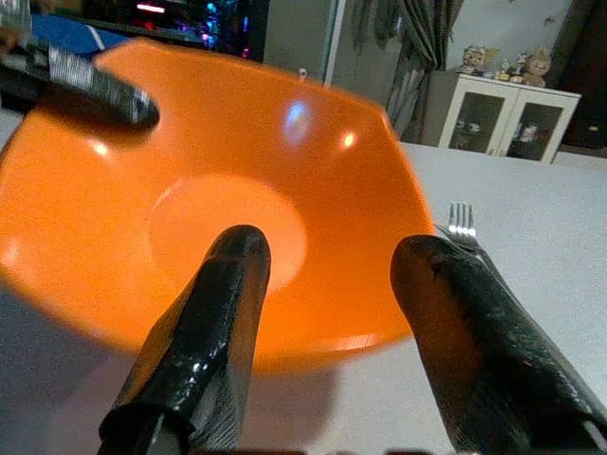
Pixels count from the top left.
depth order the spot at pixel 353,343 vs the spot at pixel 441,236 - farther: the spot at pixel 441,236
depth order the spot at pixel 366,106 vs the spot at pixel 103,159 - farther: the spot at pixel 366,106
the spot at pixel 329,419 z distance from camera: 6.0 inches
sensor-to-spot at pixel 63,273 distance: 5.3 inches
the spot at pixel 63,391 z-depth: 5.7 inches
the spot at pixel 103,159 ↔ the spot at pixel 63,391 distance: 4.2 inches
